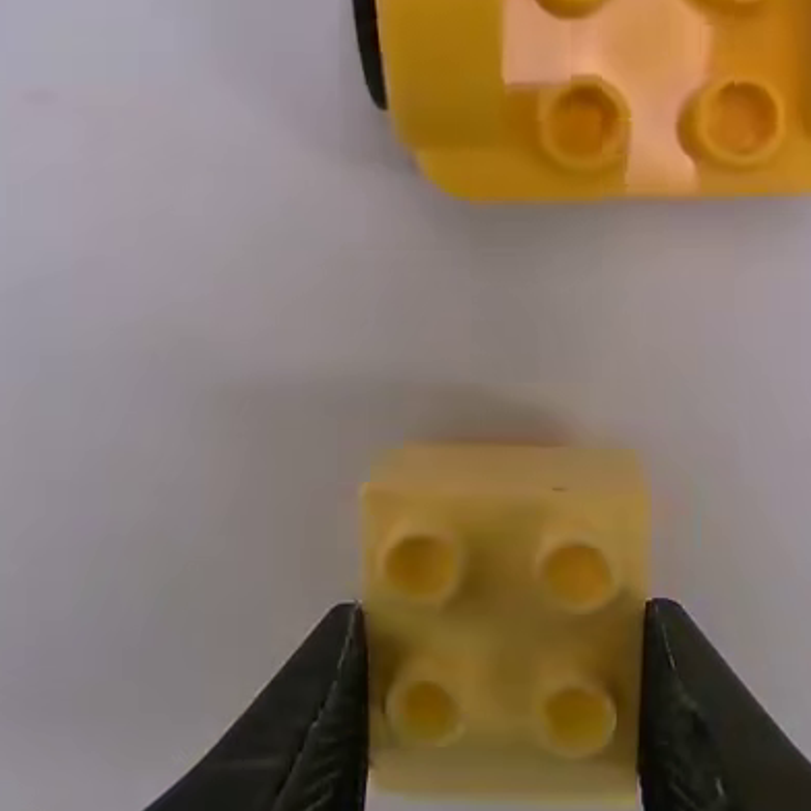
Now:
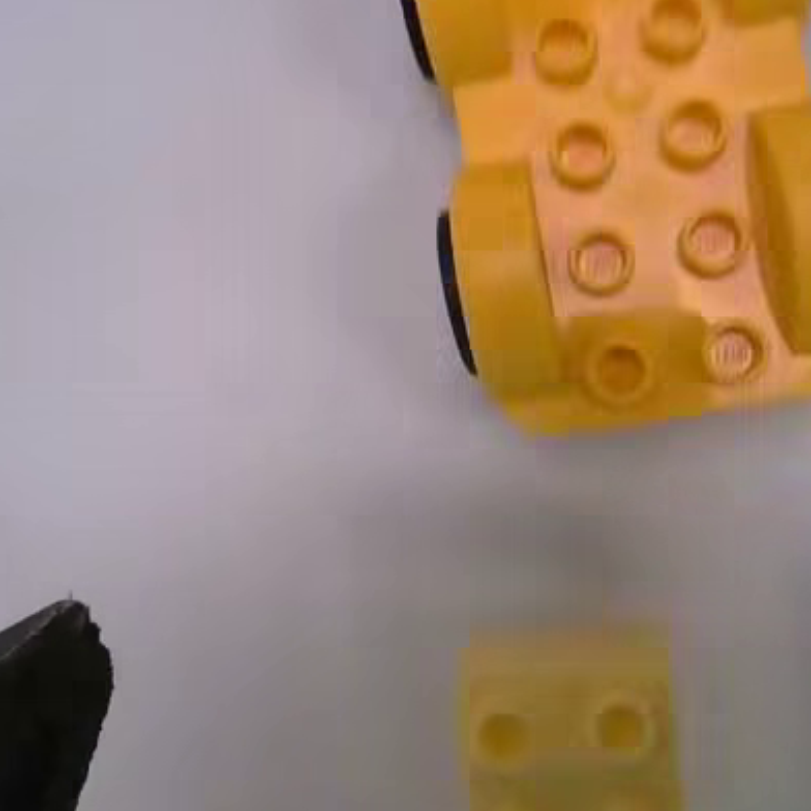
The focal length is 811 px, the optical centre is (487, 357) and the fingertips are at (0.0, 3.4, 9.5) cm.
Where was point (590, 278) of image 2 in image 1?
out of view
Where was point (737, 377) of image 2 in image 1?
[734, 156]
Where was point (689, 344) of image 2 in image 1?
[679, 102]
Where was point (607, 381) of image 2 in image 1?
[561, 138]
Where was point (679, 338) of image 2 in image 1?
[667, 91]
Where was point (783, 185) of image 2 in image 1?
out of view
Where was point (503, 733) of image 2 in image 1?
[422, 561]
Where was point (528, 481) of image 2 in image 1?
[446, 256]
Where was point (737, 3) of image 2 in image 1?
out of view
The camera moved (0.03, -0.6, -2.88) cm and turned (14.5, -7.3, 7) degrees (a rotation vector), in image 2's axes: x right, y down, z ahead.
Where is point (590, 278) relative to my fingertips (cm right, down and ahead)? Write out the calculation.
In image 1: out of view, so can't triangulate
Depth ≈ 11.3 cm
Right of the camera = (x − centre x) × depth / focal length = (590 − 487) × 11.3 / 811 = 1.4 cm
Down from the camera = (y − centre y) × depth / focal length = (278 − 357) × 11.3 / 811 = -1.1 cm
Offset = (right, down, depth) − fingertips = (1.4, -1.1, 11.3) − (0.0, 3.4, 9.5) = (1.4, -4.5, 1.8) cm
Between the fingers? no
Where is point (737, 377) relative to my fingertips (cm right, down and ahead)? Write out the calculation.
In image 1: (734, 156)
Lens distortion: small
With the camera's turn undone = (734, 156) rotated by (-14.5, 7.3, -7) degrees = (827, 326)
Parallax in x = 827 − 737 = 90 px
Pixels from centre = 827 − 487 = 340 px
Depth = (focal length × move right − pixels from centre × move ahead) / parallax = (811 × 0.03 − 340 × (-2.88)) / 90 = (24.33 − (-979.2)) / 90 = 1003.53 / 90 = 11.2 cm
Right of the camera = (x − centre x) × depth / focal length = (737 − 487) × 11.2 / 811 = 3.5 cm
Down from the camera = (y − centre y) × depth / focal length = (377 − 357) × 11.2 / 811 = 0.3 cm
Offset = (right, down, depth) − fingertips = (3.5, 0.3, 11.2) − (0.0, 3.4, 9.5) = (3.5, -3.1, 1.7) cm
Between the fingers? no
